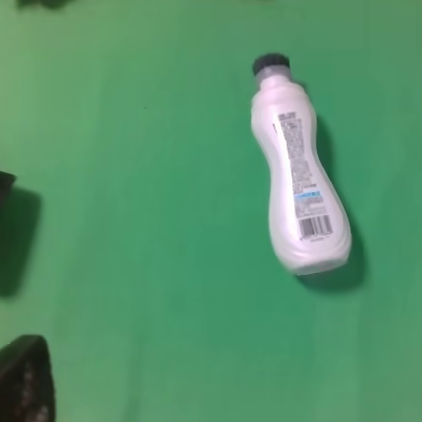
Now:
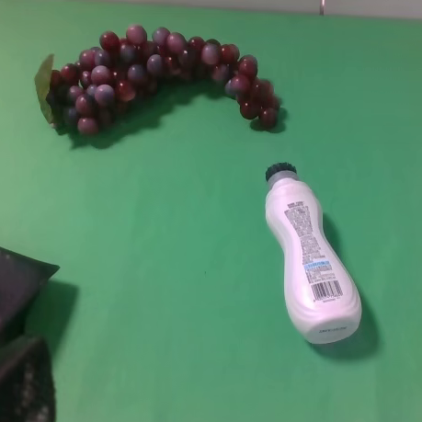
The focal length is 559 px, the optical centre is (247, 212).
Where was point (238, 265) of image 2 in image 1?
[219, 177]
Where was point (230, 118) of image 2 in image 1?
out of view
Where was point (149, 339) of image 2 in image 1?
[123, 262]
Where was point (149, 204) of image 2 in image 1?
[116, 93]
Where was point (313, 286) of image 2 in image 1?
[301, 221]
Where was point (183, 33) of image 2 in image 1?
out of view
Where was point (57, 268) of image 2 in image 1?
[13, 178]
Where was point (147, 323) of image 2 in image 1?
[120, 243]
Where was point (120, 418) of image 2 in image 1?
[96, 347]
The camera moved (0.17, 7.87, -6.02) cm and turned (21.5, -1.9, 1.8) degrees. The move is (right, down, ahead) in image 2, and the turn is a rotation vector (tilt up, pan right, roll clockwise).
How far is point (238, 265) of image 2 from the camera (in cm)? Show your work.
In image 1: (219, 177)
Lens distortion: small
Corrected for the turn = (219, 177) rotated by (-21.5, 1.9, -1.8) degrees = (239, 393)
Parallax in y = 393 − 265 = 128 px
Pixels from centre = 393 − 212 = 181 px
Depth = (focal length × move down − pixels from centre × move ahead) / parallax = (559 × 7.87 − 181 × (-6.02)) / 128 = (4399.33 − (-1089.62)) / 128 = 5488.95 / 128 = 42.9 cm
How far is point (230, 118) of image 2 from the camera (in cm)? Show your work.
In image 1: out of view, so can't triangulate
Estimated depth ≈ 53.7 cm
